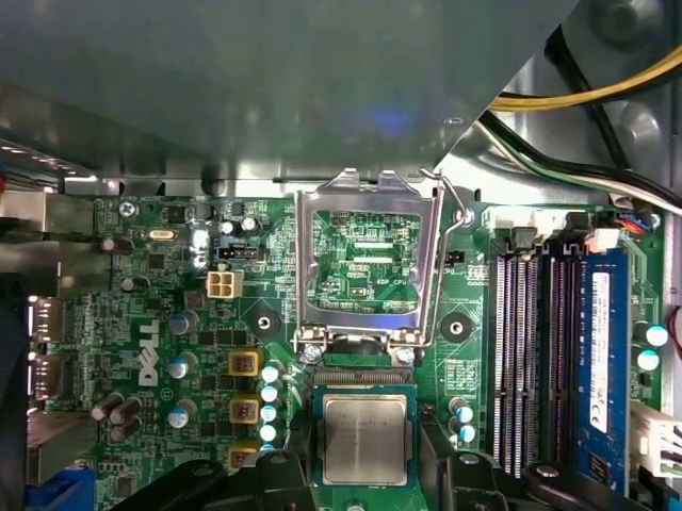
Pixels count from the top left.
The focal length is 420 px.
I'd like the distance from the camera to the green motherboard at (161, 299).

Roughly 6.6 inches from the viewpoint.

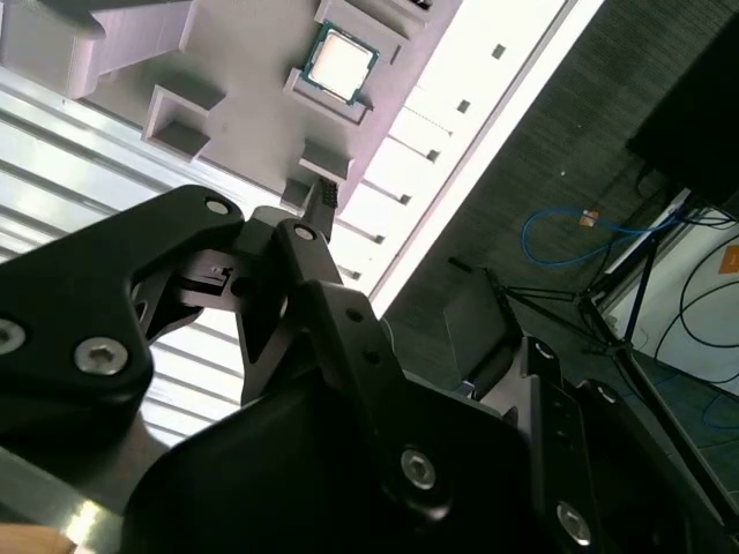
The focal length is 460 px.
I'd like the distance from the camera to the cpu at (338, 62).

Roughly 11.2 inches from the viewpoint.

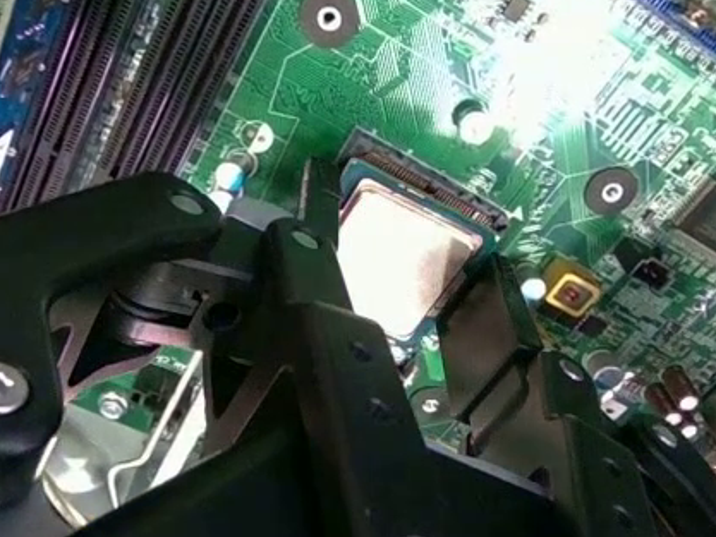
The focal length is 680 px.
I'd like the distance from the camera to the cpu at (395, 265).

Roughly 6.0 inches from the viewpoint.

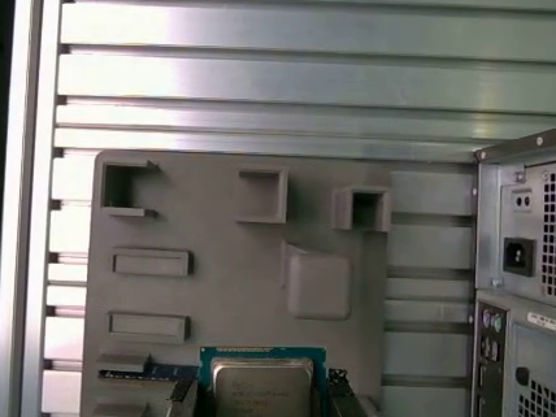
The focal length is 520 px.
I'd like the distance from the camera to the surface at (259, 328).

Roughly 14.8 inches from the viewpoint.

